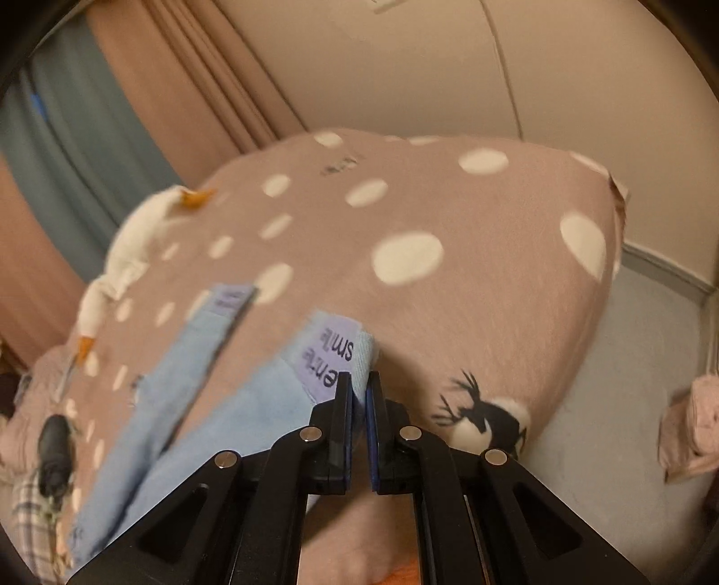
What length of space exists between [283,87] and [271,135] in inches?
12.32

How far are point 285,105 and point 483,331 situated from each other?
1.615 metres

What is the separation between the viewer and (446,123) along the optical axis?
0.735m

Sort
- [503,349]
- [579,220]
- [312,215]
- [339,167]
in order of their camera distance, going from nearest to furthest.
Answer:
1. [503,349]
2. [579,220]
3. [312,215]
4. [339,167]

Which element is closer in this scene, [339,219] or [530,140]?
[339,219]

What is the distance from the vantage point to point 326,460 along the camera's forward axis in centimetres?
7.2

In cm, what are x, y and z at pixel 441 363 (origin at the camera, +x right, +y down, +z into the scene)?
(5.4, 3.6, 17.3)

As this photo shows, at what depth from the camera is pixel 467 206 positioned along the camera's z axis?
0.846ft

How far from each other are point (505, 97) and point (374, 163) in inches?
18.96

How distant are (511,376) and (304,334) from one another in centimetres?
16.0

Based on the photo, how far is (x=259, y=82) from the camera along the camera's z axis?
41.75 inches

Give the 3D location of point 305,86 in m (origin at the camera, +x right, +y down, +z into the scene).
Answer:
(-0.266, -1.112, 1.050)

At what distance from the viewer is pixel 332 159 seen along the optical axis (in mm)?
581

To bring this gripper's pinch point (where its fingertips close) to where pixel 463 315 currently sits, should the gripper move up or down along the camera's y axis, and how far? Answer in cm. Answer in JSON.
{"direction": "up", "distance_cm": 3.2}

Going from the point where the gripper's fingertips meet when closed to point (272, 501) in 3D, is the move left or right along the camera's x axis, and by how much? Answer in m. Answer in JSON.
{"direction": "left", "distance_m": 0.021}

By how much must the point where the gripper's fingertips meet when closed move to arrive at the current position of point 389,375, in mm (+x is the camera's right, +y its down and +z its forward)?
(20, 8, 52)

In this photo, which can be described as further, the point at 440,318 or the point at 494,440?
the point at 440,318

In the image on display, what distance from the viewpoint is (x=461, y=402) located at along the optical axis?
0.507ft

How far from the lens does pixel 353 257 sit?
288mm

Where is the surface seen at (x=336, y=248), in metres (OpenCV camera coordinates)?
(-0.026, -0.070, 0.317)

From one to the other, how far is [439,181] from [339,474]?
13.26 inches

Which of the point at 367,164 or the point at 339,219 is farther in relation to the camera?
the point at 367,164

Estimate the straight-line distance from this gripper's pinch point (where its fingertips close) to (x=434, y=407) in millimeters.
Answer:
58

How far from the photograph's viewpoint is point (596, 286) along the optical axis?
0.560ft

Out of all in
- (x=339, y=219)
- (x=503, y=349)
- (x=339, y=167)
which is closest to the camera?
(x=503, y=349)

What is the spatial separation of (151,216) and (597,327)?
1.015 meters

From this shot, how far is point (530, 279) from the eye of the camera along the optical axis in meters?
0.181
